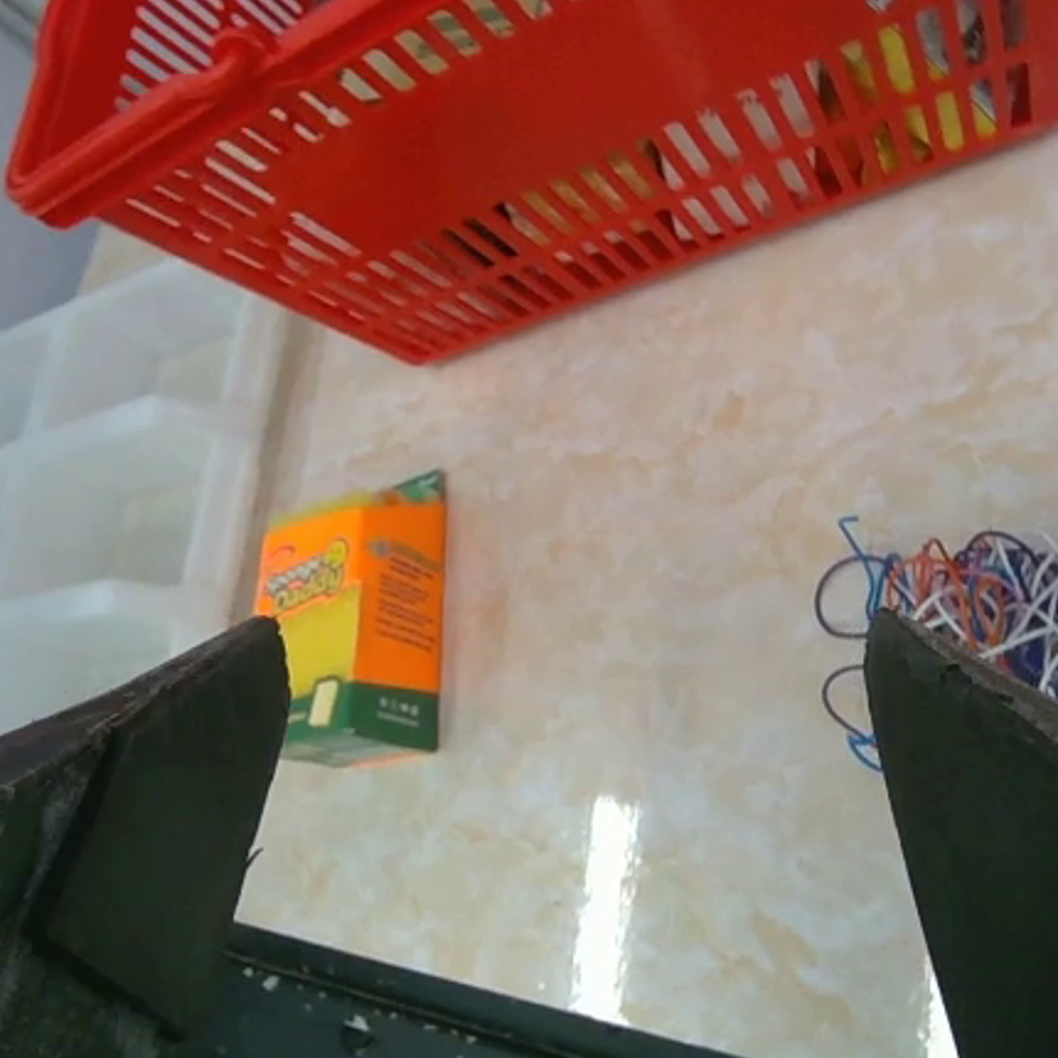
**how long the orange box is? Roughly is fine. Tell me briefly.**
Roughly 13 cm at its longest.

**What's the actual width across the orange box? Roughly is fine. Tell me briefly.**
Maybe 9 cm.

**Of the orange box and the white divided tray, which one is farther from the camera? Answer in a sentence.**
The white divided tray, it's more distant.

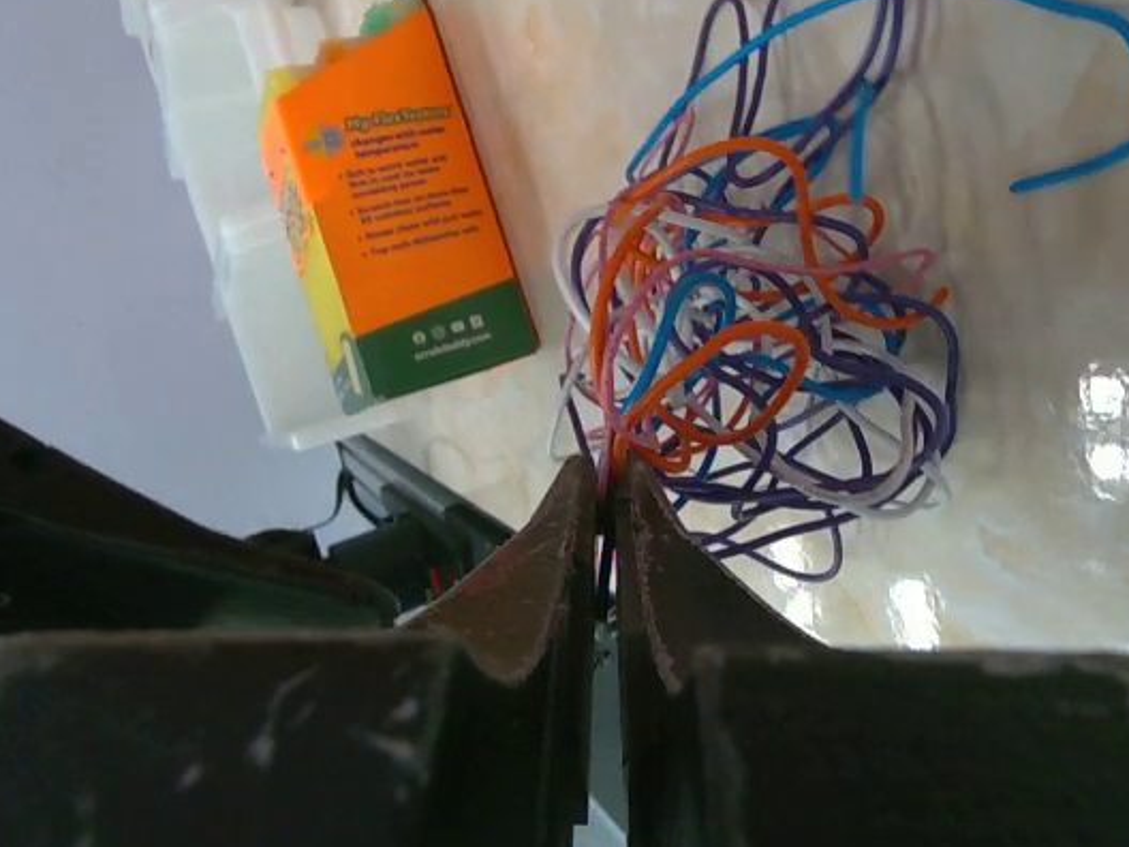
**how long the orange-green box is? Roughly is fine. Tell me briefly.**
Roughly 12 cm at its longest.

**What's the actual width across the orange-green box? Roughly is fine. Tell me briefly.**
Maybe 8 cm.

